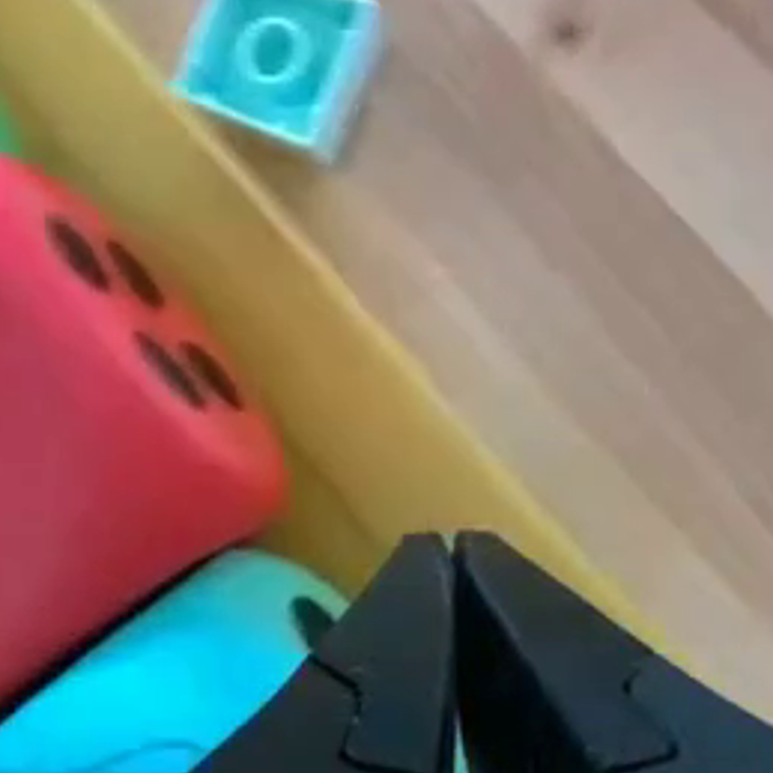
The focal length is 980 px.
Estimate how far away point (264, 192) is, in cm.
21.0
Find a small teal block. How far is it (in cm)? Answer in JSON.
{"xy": [282, 43], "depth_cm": 19.7}
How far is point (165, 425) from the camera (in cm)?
15.0
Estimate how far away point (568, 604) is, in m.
0.09
